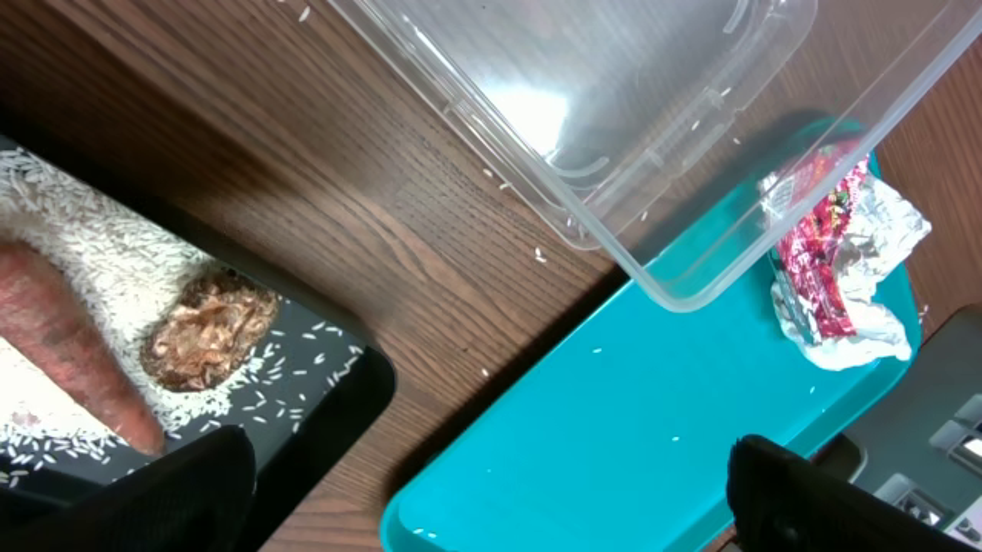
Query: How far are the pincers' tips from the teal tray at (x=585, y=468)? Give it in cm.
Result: About 31.0 cm
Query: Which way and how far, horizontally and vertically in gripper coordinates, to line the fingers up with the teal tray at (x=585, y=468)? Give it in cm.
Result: Right by 7.0 cm / down by 22.3 cm
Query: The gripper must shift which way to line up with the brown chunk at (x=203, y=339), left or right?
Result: Left
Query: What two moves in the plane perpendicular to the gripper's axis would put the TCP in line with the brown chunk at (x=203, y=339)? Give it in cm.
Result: Left by 12.6 cm / down by 4.8 cm
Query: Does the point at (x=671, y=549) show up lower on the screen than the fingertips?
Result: Yes
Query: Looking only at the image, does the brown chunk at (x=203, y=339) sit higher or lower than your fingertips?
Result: Higher
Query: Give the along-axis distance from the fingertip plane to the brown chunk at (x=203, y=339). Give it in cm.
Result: About 11.2 cm
